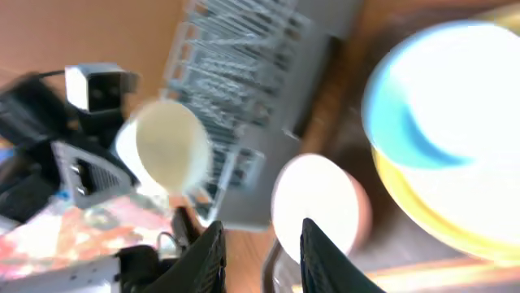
forward distance from the fingertips along the approach axis to the brown tray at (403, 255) (inches) = 4.4
the brown tray side relative to gripper (left/right) = right
Wrist image vertical direction from the gripper axis for the brown tray = down
